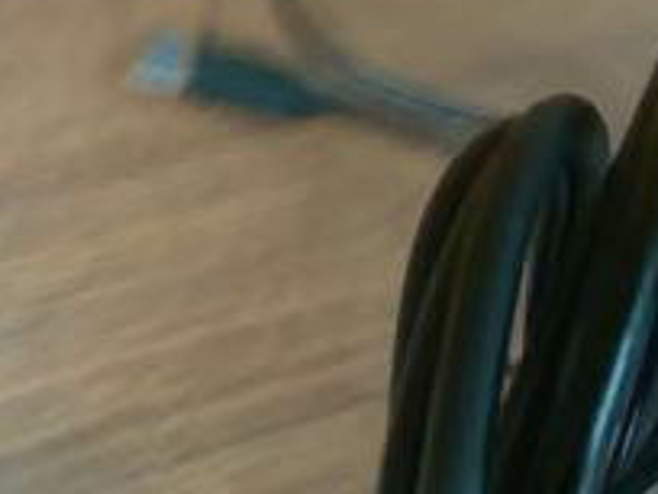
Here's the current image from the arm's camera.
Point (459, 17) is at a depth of 10.5 inches.
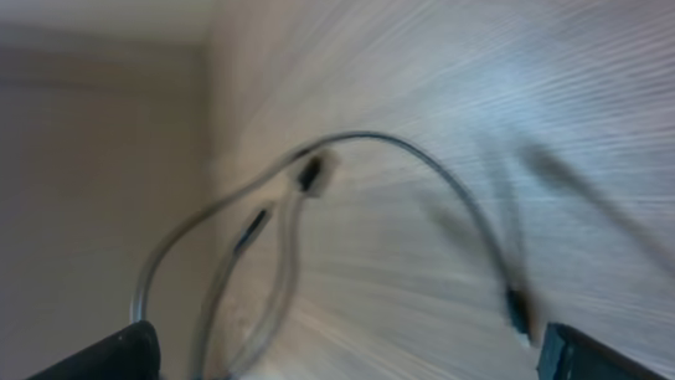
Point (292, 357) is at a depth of 20.2 inches.
